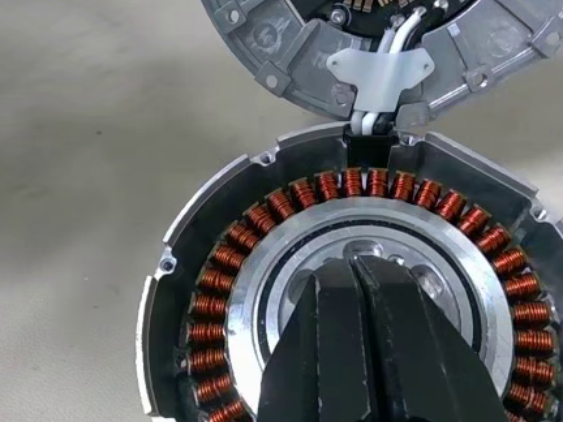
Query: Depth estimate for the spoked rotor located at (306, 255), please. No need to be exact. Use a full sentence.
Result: The camera sees the spoked rotor located at (306, 255) at a depth of 5 in.
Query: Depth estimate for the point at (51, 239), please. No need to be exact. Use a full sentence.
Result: The camera sees the point at (51, 239) at a depth of 7 in.
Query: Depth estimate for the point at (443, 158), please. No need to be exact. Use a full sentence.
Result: The camera sees the point at (443, 158) at a depth of 5 in.
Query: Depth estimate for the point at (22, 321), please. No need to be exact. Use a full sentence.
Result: The camera sees the point at (22, 321) at a depth of 6 in.
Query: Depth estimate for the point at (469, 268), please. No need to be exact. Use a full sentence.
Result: The camera sees the point at (469, 268) at a depth of 5 in.
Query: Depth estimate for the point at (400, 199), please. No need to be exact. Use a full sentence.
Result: The camera sees the point at (400, 199) at a depth of 5 in.
